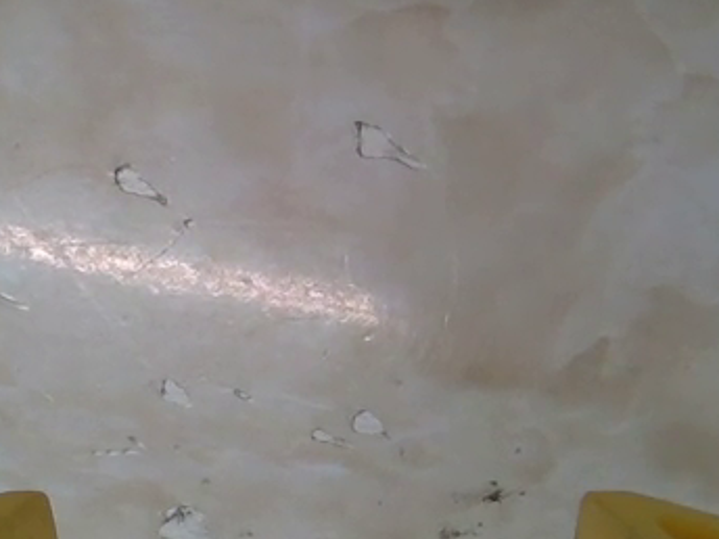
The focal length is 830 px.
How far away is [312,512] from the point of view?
21.9 cm

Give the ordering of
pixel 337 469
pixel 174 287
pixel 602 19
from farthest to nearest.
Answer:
pixel 337 469
pixel 174 287
pixel 602 19

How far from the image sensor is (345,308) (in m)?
0.191

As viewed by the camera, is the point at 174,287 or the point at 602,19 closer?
the point at 602,19

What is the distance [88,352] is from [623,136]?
0.130 meters

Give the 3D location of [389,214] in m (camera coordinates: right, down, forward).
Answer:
(0.006, -0.012, 0.181)

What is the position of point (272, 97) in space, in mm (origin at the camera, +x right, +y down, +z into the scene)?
(-18, -35, 167)

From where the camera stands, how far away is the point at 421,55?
6.49 inches

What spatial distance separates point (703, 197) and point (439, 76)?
0.066m

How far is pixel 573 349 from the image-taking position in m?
0.201

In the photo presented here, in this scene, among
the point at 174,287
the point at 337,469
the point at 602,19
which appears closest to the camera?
the point at 602,19

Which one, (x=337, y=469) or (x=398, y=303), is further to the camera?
(x=337, y=469)

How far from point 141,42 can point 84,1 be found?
0.043ft

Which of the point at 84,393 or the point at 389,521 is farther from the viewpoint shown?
the point at 389,521

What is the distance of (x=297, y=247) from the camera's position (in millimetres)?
183

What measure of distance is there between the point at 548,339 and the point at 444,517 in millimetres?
59

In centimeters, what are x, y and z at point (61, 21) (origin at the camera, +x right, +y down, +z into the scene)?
(-5.9, -4.9, 15.6)

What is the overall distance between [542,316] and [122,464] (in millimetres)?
110

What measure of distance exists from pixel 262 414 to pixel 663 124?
0.373 feet

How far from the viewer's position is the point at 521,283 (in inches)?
7.54

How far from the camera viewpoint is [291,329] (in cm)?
19.3

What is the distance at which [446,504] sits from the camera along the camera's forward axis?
0.725 ft

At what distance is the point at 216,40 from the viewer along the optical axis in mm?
160
